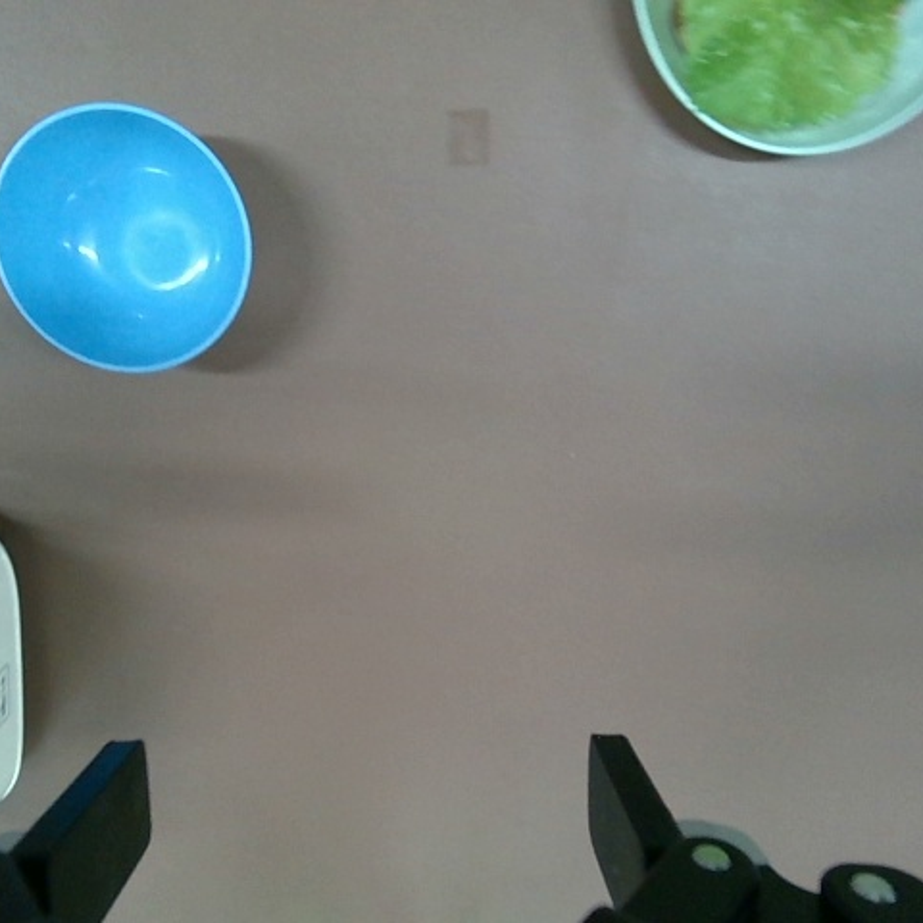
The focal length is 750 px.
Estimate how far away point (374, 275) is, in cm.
44.8
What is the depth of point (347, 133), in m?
0.424
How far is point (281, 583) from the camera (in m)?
0.507
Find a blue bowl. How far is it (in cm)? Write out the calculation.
Position in the image: (120, 231)
Edges: (32, 324), (209, 148)
Apparent size = sqrt((209 - 32)**2 + (324 - 148)**2) = 250 px
Actual size ~ 13.7 cm
Depth = focal length * actual size / apparent size = 750 * 13.7 / 250 = 41.1 cm
